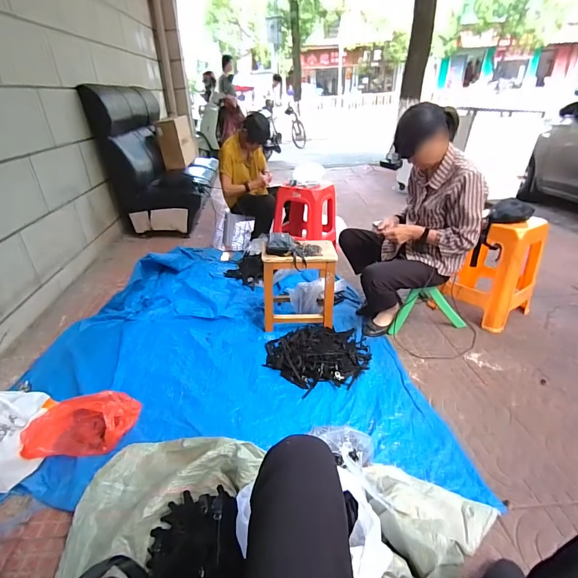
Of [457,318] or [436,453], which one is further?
[457,318]

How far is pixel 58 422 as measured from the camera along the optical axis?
1061mm

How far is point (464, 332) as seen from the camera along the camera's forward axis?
1654 millimetres

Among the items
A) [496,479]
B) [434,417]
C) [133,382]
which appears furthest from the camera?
[133,382]

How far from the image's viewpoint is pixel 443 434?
44.54 inches

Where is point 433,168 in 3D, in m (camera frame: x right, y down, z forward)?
(0.566, -0.472, 1.500)

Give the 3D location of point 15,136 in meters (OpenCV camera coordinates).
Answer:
(-1.246, -0.691, 1.643)

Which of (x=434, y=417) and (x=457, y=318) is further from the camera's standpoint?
(x=457, y=318)

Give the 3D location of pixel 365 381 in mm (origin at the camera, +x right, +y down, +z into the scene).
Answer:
(286, 353, 1364)

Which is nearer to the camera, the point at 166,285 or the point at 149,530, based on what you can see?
the point at 149,530

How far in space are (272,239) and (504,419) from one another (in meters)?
1.08

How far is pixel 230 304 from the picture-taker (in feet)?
6.07

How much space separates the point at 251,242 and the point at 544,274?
187.3 cm

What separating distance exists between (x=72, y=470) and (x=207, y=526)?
0.49 m

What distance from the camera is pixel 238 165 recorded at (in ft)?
7.65

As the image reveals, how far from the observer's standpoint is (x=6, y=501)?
90.8 cm

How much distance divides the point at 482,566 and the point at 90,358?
146.3 cm

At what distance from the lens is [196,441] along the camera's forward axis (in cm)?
104.3

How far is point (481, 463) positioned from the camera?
3.370 ft

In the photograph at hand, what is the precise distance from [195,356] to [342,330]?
0.67 meters

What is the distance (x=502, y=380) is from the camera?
1.37m

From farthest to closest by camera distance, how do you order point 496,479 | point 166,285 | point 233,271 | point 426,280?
point 233,271 → point 166,285 → point 426,280 → point 496,479

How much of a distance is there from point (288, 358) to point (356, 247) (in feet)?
2.41
